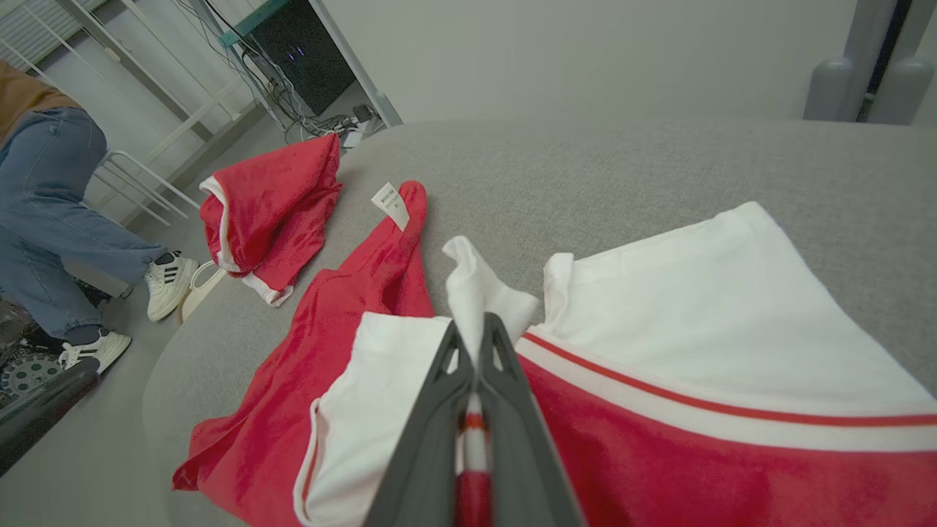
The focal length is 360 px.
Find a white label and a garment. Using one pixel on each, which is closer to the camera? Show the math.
White label: at (389, 200), depth ≈ 28.9 cm
Garment: at (268, 206), depth ≈ 33.6 cm
Depths: 28.9 < 33.6
Answer: white label
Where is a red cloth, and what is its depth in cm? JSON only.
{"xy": [249, 443], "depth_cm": 22.1}
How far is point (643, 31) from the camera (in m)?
0.485
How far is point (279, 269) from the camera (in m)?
0.339
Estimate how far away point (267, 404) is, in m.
0.236
